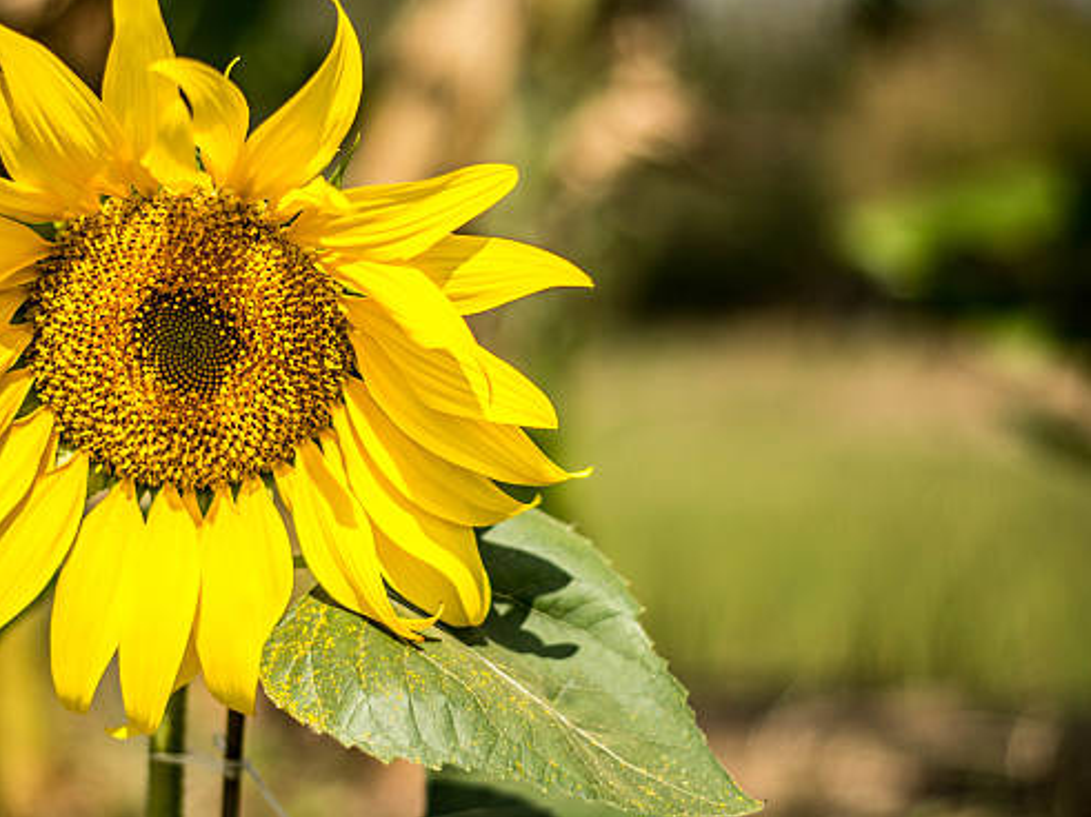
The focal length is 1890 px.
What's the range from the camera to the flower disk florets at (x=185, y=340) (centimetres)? Roughly 44.8 centimetres from the viewpoint.
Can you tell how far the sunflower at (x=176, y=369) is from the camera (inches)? Estimated at 17.6 inches.
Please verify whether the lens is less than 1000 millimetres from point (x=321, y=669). yes
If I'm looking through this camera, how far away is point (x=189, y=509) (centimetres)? The depth is 43.3 centimetres.
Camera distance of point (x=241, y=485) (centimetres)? Maybe 43.4 centimetres.
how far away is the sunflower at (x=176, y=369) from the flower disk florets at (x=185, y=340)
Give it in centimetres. Roughly 0.7 centimetres in a straight line.
